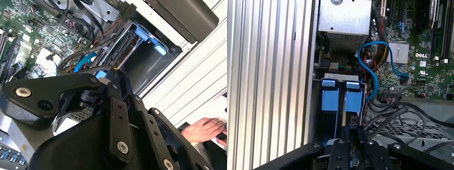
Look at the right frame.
Give me the depth of the surface at (307,119). Report lengths in cm. Use a full sentence.
=> The surface at (307,119) is at a depth of 18.6 cm.
Along the viewing direction, how far away is the disk at pixel (344,116) in cm? Use a full sentence.
=> The disk at pixel (344,116) sits 20.7 cm from the camera.
Which is at a greater distance from the camera, the surface at (392,73) or the surface at (348,32)? Use a full sentence.
=> Looking at the surface at (392,73) and the surface at (348,32), the one further back is the surface at (392,73).
Distance of the surface at (378,154) from the lens in cm? Use a full sentence.
=> The surface at (378,154) appears at a camera distance of 8.8 cm.
Find the distance between the surface at (239,151) and the camera. Report lengths in cm. Use a full sentence.
=> The image puts the surface at (239,151) at a depth of 34.7 cm.
Is the surface at (242,125) in excess of 18 cm from the lens? Return a boolean.
=> true
From the camera, how far is the surface at (263,141) in cm? Use a full sentence.
=> The camera's distance to the surface at (263,141) comes out to 34.9 cm.
